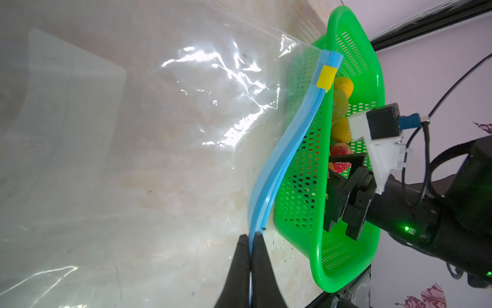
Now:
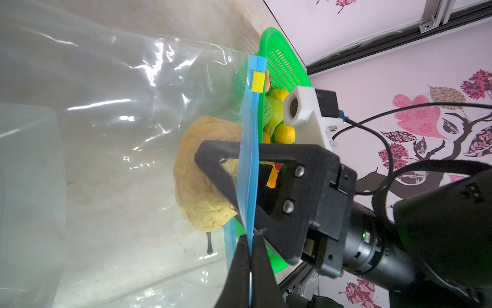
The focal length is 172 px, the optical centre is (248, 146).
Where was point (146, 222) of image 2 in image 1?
[209, 225]
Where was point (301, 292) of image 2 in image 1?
[351, 297]
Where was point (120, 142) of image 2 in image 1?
[186, 150]
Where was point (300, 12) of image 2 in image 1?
out of view
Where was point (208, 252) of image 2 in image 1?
hidden
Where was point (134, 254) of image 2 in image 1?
[201, 254]
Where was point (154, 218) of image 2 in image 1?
[216, 221]
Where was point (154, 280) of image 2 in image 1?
[216, 277]
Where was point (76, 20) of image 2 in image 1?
[148, 33]
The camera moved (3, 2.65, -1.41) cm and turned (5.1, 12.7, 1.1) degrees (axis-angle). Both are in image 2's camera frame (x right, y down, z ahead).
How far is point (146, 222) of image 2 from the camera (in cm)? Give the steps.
Match in image 1: (209, 225)
Lens distortion: small, but non-square pixels can throw off triangulation
Depth by eye ~ 20.3 cm
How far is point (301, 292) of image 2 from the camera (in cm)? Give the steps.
Match in image 1: (351, 297)
Lens distortion: small, but non-square pixels can throw off triangulation
Depth by eye ~ 51.9 cm
